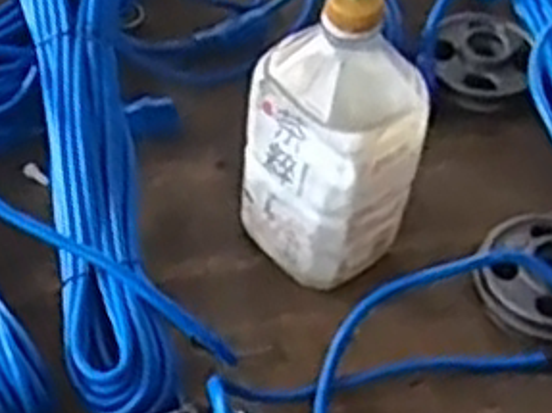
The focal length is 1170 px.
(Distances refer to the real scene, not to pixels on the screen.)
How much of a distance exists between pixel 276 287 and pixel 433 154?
0.604ft

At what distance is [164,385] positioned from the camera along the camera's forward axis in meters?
0.70

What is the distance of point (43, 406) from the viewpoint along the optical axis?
67.0cm

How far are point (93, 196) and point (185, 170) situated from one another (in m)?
0.11

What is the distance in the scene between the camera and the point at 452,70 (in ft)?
2.98

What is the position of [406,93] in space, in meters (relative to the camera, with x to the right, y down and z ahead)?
(0.074, -0.065, 0.698)

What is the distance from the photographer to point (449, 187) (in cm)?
88.7

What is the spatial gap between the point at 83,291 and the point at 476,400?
0.26 meters

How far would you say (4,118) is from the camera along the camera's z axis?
826 mm

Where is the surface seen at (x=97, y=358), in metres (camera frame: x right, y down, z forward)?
(-0.108, 0.092, 0.702)

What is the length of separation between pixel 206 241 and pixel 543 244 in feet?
0.73

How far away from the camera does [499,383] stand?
2.524 feet

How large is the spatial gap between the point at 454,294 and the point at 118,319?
0.23 metres

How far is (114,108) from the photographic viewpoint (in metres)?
0.79

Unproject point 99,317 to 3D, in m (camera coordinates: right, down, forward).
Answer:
(-0.109, 0.069, 0.711)

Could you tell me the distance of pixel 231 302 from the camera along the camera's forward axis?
79.6cm

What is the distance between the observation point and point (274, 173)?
2.437ft
